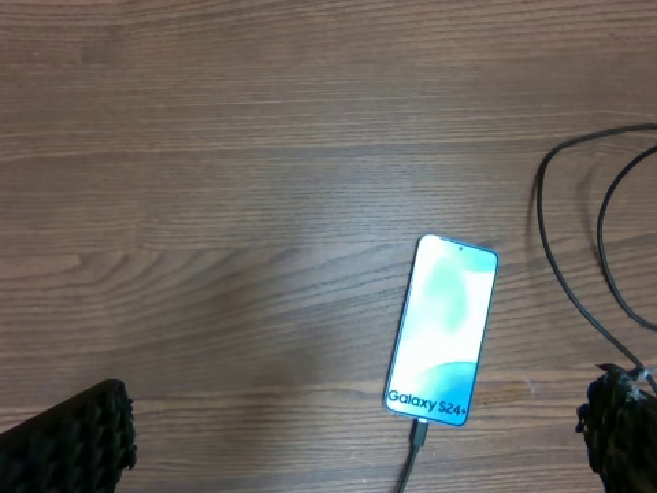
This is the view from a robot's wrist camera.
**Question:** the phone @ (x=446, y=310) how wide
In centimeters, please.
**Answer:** 7.5 centimeters

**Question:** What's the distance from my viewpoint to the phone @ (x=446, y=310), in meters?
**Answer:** 0.395 meters

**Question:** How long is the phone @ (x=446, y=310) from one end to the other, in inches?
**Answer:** 6.2 inches

